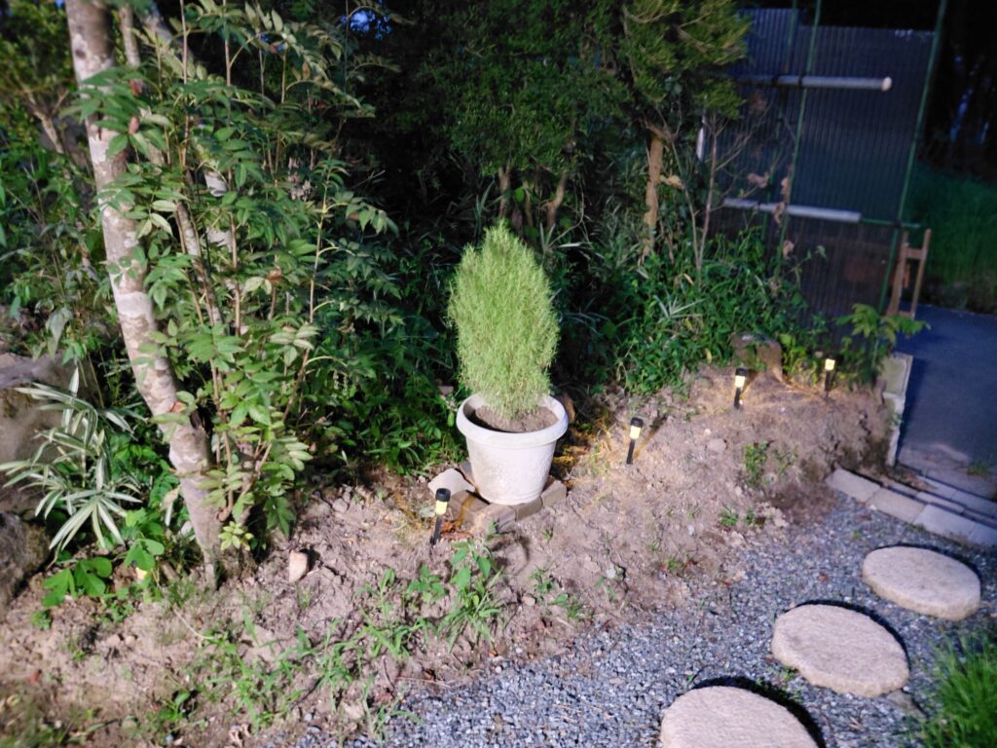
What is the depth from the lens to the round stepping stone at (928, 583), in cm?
210.4
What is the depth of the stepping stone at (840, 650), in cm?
182.1
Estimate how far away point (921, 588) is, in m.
2.079
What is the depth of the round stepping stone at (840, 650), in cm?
182.1
